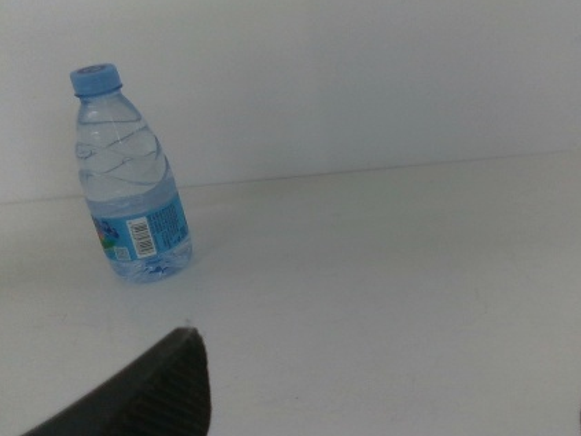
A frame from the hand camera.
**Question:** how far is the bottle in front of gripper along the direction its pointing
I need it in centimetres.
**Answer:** 33.7 cm.

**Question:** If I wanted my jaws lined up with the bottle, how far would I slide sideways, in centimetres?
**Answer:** Left by 18.3 cm.

